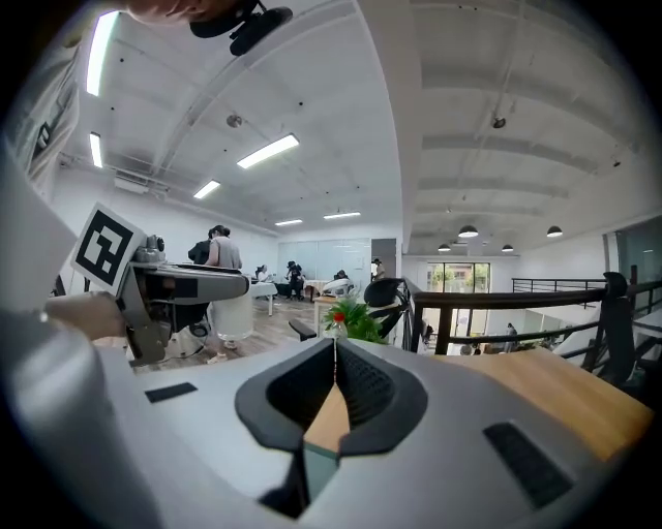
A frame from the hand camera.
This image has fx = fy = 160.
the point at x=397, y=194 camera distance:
453.5 cm
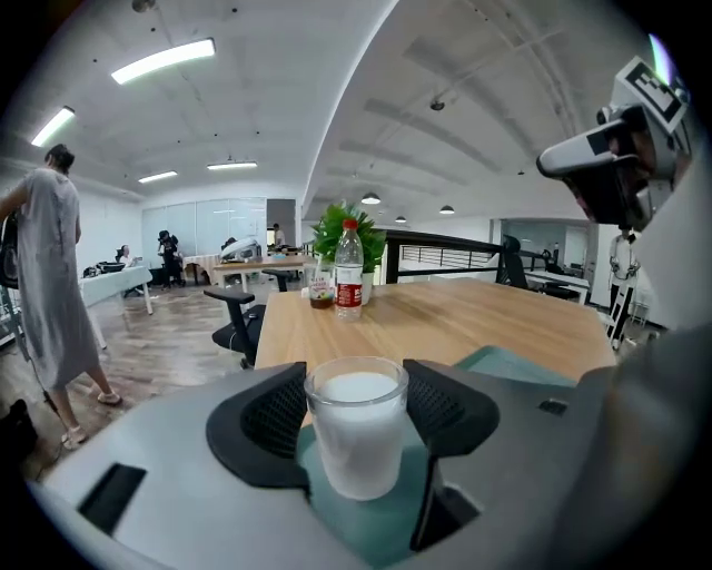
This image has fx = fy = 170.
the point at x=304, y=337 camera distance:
31.8 cm
